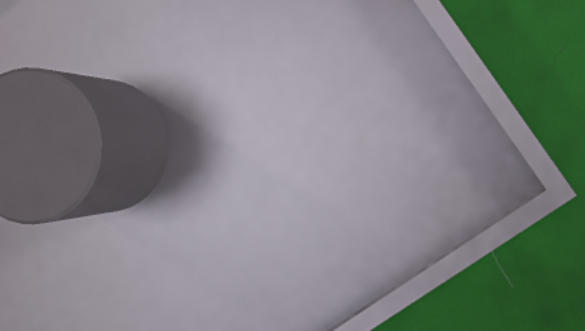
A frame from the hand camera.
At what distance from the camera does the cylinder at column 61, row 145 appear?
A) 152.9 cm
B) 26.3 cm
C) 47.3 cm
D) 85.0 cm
B

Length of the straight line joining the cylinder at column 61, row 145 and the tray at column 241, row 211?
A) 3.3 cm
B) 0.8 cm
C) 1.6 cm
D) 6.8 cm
D

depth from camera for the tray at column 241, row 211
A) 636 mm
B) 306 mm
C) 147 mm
B

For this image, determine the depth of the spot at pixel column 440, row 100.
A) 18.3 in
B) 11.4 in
B

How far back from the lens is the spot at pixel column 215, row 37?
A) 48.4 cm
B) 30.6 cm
B

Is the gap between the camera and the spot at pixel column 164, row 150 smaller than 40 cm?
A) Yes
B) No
A

